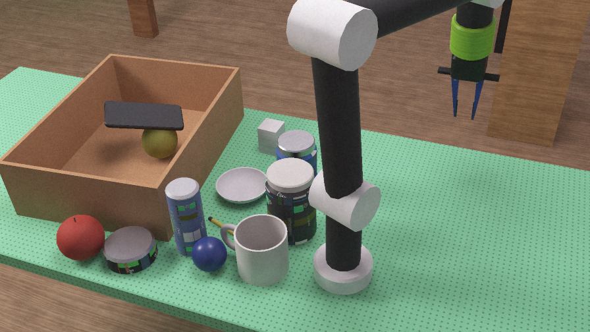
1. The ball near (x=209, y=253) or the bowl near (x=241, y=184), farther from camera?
the bowl
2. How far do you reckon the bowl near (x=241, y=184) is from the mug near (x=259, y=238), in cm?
approx. 17.4 cm
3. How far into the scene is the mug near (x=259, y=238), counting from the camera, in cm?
approx. 101.9 cm
